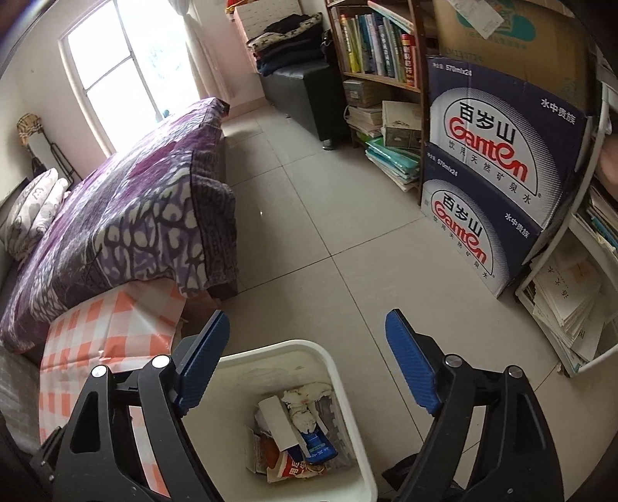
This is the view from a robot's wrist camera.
Relative to the camera, the point at (411, 150) is deeper than the point at (171, 404) by 562 mm.
The scene depth at the point at (379, 214) is 704 mm.
The distance between the lens and the shared white bin @ (283, 412) is 329 mm.
Relative to the camera, the point at (365, 326) sits at a depth of 498 mm.
The estimated depth of the point at (170, 221) from the camera is 383 mm.
In the real scene, the point at (116, 245) and the shared white bin @ (283, 412) are separated by 457 mm, point to point.
The Euclidean distance from the point at (170, 221) to the point at (365, 326) measures 453 mm.
Between the point at (116, 245) and the point at (221, 426), the nearer to the camera turns out to be the point at (221, 426).
